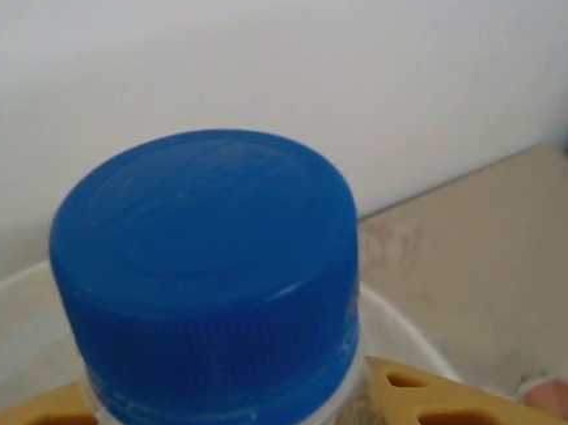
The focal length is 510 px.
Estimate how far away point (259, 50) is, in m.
0.470
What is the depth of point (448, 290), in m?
0.590
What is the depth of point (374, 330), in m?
0.234
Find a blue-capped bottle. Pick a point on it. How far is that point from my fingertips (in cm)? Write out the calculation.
Where the fingertips would meet: pixel (258, 380), depth ≈ 9.4 cm
Blue-capped bottle: pixel (204, 246), depth ≈ 5.7 cm
Ahead = object depth - fingertip depth = 5.7 - 9.4 = -3.7 cm
Right of the fingertips ≈ -0.6 cm
Down from the fingertips ≈ -2.8 cm
Total distance = √(ahead² + right² + down²) = √((-3.7)² + (-0.6)² + (-2.8)²) = 4.7 cm
